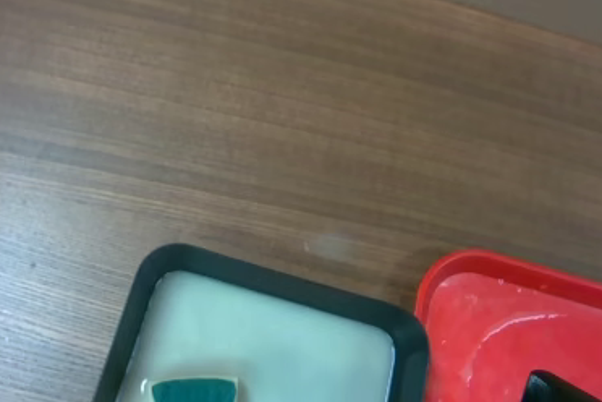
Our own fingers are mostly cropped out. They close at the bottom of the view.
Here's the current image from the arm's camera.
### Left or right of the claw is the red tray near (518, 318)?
right

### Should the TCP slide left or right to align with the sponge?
left

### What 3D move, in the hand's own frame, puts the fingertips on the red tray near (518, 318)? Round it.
right 7 inches, then down 6 inches, then forward 9 inches

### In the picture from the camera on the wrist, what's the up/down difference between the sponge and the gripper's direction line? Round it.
down 6 inches

